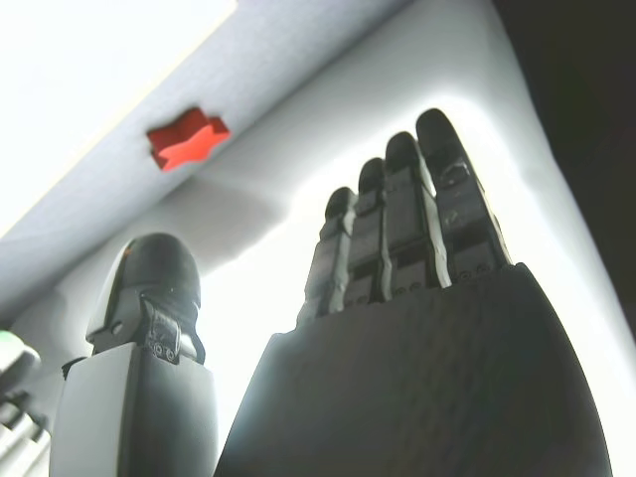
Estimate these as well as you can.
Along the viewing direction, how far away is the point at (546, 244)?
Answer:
0.302 m.
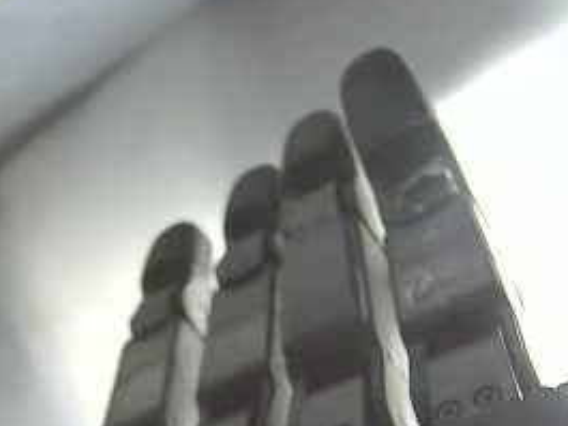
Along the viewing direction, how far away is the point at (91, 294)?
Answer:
0.408 m.
